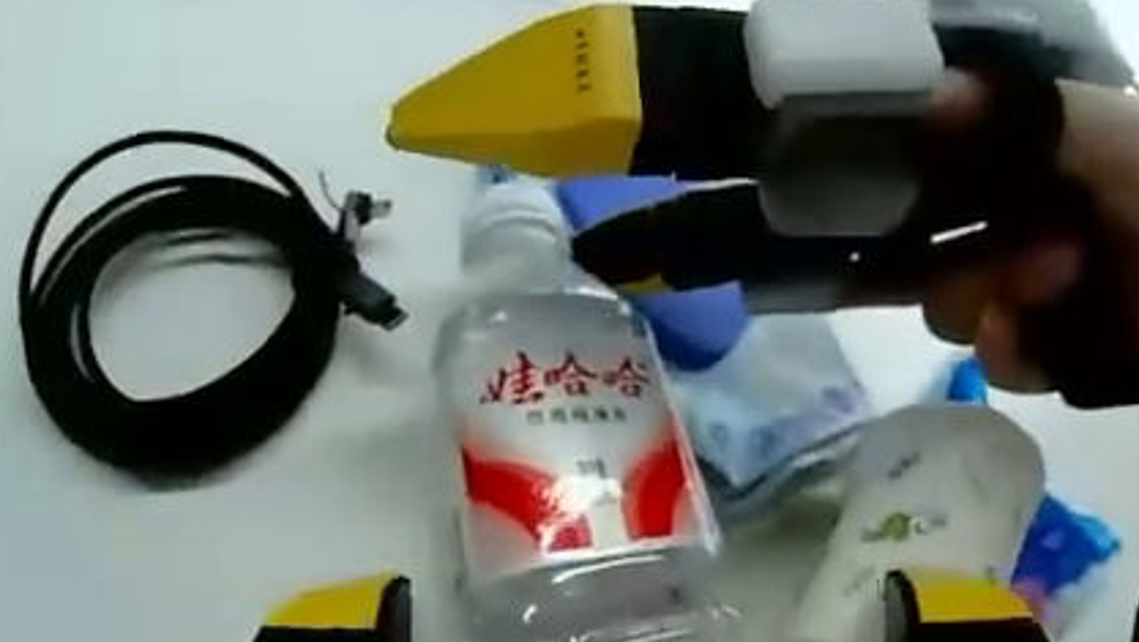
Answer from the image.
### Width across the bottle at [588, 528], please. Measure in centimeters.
About 4.4 cm

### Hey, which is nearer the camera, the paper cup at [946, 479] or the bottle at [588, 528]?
The bottle

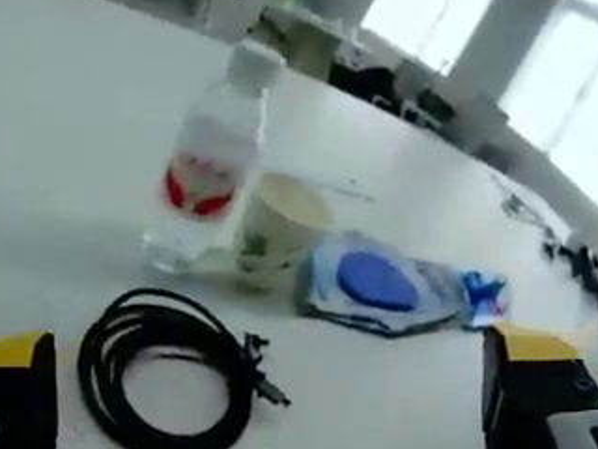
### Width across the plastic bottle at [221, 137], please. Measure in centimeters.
About 5.1 cm

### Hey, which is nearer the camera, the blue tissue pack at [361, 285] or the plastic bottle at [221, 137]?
The plastic bottle

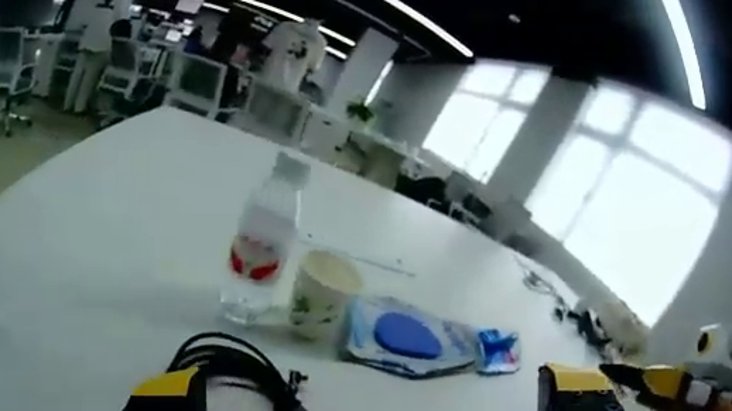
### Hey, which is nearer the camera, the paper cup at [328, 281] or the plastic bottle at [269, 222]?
The plastic bottle

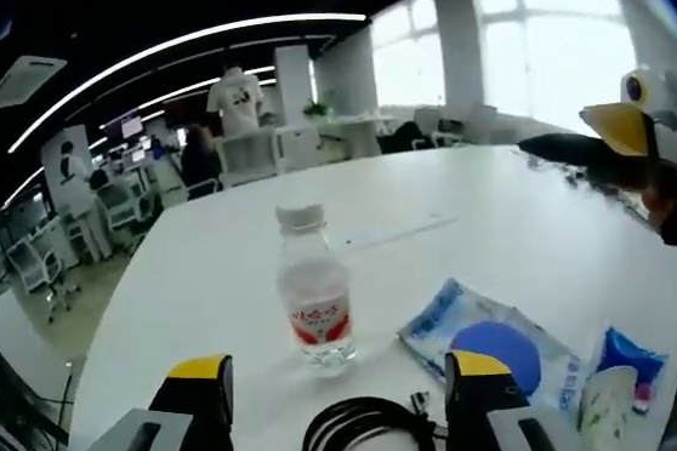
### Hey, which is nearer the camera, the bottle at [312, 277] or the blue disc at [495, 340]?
The bottle

